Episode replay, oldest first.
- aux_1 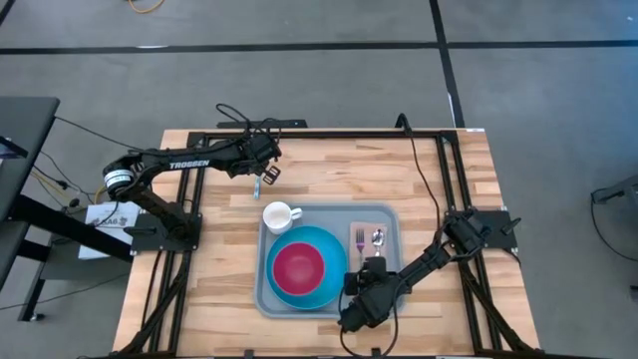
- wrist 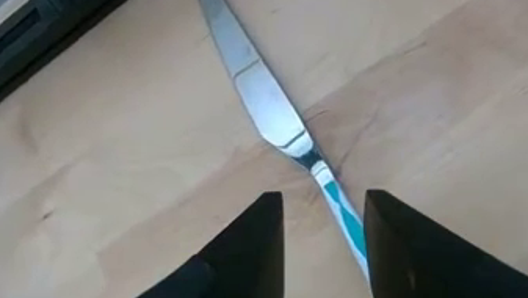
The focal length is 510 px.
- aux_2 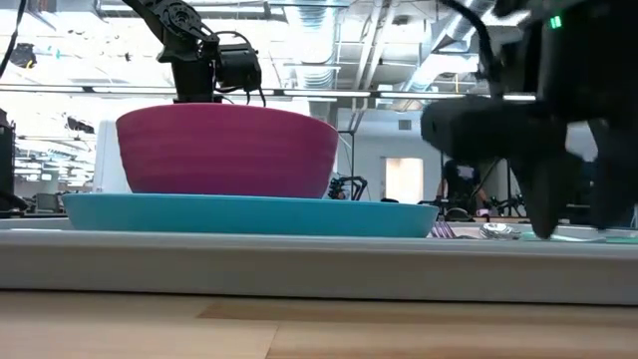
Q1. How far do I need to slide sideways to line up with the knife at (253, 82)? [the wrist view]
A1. 23 mm left

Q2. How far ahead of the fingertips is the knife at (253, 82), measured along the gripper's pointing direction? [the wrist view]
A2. 112 mm

